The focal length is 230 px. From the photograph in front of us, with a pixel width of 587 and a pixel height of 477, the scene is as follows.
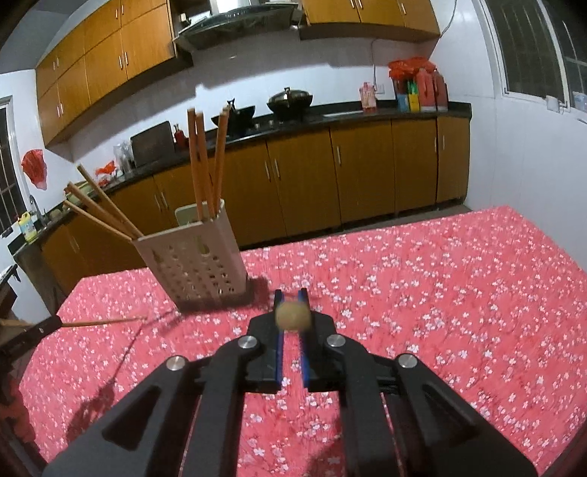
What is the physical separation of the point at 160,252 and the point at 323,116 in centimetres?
149.7

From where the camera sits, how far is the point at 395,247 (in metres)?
0.38

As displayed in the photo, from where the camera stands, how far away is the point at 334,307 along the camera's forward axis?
0.977 feet

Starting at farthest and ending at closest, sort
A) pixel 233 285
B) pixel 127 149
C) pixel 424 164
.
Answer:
1. pixel 127 149
2. pixel 424 164
3. pixel 233 285

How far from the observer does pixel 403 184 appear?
1481 millimetres

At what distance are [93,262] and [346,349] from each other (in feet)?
6.59

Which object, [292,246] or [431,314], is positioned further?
[292,246]

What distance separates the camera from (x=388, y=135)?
129.9cm

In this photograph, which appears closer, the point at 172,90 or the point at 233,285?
the point at 233,285

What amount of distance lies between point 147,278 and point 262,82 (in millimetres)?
1730

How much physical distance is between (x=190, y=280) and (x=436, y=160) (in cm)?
173.4

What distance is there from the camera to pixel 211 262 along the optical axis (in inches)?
11.22

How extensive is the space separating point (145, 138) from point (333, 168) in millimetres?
1597

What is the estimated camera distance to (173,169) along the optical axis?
127.1 cm

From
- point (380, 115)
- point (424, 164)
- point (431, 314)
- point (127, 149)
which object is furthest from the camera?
point (127, 149)

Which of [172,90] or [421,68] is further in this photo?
[172,90]

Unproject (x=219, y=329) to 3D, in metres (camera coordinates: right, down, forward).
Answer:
(-0.103, 0.126, 0.294)

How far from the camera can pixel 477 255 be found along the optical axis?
0.31 meters

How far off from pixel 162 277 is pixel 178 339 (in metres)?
0.09

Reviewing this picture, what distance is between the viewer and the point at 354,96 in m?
1.64

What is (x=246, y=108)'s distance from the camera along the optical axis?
1333 millimetres

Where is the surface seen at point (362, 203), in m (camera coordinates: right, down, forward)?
(0.476, -0.238, 1.538)

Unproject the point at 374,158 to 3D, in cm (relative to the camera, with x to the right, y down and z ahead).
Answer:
(52.1, -51.7, 137.3)
